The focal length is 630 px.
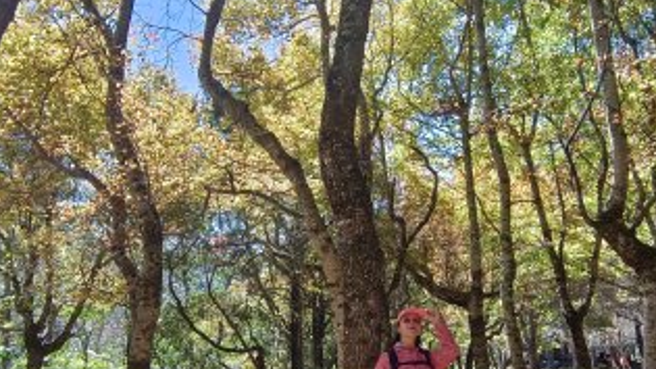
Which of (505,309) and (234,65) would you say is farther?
(234,65)

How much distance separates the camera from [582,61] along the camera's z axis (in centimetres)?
758

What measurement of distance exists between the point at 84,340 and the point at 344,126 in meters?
31.4

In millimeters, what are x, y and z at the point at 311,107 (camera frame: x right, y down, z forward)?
(-413, -1875, 15578)

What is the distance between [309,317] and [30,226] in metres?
11.0

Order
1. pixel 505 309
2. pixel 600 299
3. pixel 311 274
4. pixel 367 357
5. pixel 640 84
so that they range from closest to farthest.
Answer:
pixel 367 357
pixel 640 84
pixel 505 309
pixel 311 274
pixel 600 299

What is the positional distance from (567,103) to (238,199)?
27.7 feet

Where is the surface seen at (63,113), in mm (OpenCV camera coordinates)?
(-4823, -1279, 11521)

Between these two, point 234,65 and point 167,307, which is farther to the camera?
point 167,307

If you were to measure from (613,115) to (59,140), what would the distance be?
7401 millimetres

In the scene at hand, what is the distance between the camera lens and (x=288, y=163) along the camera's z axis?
5337mm

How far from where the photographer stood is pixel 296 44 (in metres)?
14.9

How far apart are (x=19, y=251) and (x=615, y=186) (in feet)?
54.7

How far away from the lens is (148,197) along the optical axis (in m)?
8.03

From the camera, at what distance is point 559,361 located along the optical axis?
4572cm

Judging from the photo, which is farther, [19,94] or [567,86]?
[567,86]

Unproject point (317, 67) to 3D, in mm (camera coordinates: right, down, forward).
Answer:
(-250, -2744, 15060)

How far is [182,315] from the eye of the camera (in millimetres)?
20799

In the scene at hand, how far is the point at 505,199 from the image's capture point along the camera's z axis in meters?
9.92

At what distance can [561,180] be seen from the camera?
14851 millimetres

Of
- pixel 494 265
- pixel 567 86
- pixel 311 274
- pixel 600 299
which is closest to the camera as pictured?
pixel 567 86

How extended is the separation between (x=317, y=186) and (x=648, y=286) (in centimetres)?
1102

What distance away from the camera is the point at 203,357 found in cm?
2590
